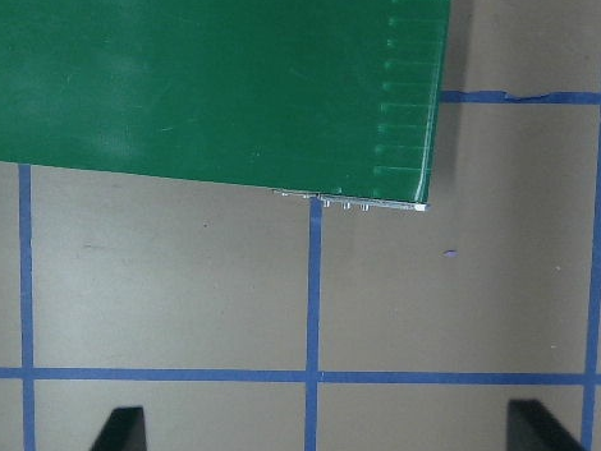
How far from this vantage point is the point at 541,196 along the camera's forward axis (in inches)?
19.76

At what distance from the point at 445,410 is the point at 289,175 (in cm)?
25.9

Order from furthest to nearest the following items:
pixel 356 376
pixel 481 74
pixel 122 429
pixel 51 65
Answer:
pixel 356 376 > pixel 481 74 > pixel 51 65 > pixel 122 429

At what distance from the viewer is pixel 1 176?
0.49 m

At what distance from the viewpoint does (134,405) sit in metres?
0.52

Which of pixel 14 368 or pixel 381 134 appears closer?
pixel 381 134

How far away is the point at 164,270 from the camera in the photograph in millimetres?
501

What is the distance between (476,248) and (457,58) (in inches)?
6.30

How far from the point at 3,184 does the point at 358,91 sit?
305 mm

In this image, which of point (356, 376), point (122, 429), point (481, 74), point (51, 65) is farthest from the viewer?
point (356, 376)

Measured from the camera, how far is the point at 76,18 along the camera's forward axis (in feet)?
1.33

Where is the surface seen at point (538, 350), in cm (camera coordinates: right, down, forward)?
(20.5, 10.7, 52.0)

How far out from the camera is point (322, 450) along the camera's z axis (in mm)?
527

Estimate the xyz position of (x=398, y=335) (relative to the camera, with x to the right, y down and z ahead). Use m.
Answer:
(0.083, 0.094, 0.515)

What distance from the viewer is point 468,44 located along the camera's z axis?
1.584 ft

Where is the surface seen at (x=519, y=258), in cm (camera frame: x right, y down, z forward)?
(18.6, 2.8, 50.9)

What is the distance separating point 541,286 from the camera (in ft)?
1.68

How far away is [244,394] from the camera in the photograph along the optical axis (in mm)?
518

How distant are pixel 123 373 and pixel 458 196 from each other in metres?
0.32

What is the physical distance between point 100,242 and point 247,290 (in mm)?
131

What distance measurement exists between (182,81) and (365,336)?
0.860 feet

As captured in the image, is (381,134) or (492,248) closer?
(381,134)

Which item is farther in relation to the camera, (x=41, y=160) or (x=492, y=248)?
(x=492, y=248)
